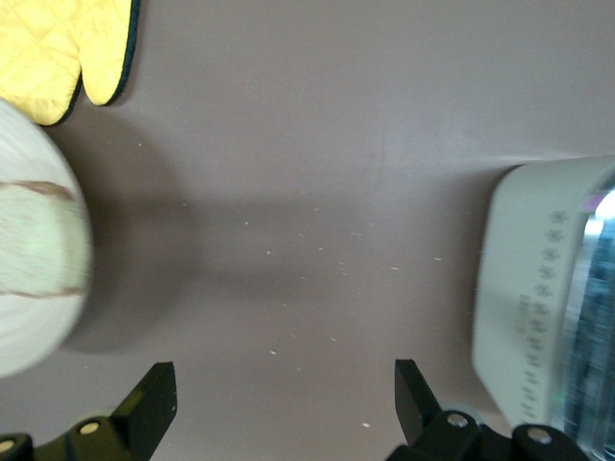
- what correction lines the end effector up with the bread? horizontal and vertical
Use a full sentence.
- To point right at the bread, I need to shift 0.30 metres to the left and 0.04 metres up.
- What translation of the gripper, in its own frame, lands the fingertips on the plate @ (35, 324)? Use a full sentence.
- The gripper should go 0.32 metres to the left, 0.09 metres down and 0.28 metres forward.
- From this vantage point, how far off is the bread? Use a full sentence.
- From the viewpoint of this photo, the bread is 0.43 metres away.
